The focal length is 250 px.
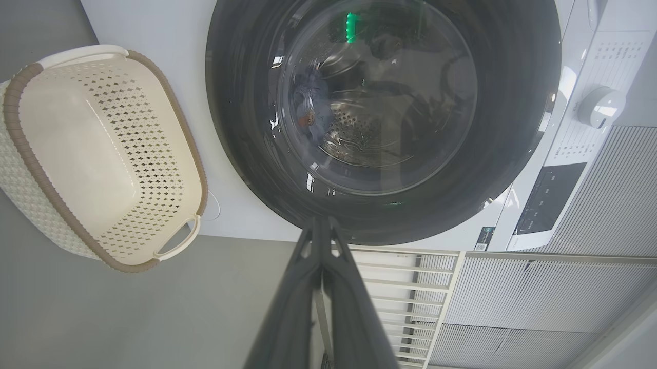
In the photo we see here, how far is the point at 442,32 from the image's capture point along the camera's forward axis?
0.32m

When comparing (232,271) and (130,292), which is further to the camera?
(232,271)

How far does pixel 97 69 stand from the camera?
312 mm

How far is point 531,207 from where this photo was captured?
42.6cm

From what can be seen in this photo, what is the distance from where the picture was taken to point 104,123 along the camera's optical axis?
404mm

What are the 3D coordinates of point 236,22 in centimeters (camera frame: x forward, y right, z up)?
(30.7, -11.5, 19.6)

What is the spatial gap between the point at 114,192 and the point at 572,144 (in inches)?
29.60

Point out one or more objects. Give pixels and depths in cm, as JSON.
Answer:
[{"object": "white dial", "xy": [597, 106], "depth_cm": 32.0}]

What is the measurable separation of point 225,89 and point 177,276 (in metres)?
0.46

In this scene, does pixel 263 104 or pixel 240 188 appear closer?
pixel 263 104

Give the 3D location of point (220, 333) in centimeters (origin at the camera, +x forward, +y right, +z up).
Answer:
(73.5, -32.3, -46.3)

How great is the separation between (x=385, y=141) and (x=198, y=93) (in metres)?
0.31

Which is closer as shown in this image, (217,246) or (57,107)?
(57,107)

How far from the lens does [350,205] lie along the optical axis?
43.4 cm

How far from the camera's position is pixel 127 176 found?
1.474ft

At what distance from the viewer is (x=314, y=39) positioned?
35.4cm

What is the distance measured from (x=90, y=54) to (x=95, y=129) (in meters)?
0.19

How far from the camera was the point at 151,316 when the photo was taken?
1.633ft
